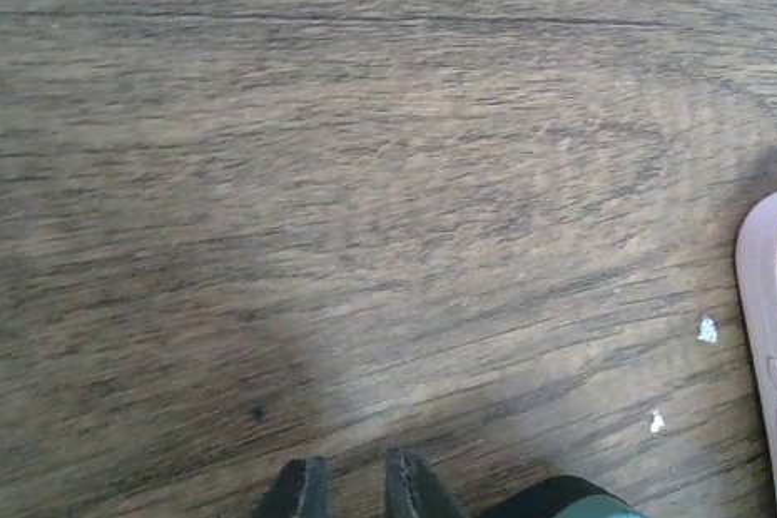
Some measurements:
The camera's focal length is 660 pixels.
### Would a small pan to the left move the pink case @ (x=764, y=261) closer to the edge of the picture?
Yes.

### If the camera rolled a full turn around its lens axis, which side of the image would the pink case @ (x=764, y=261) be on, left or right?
Right.

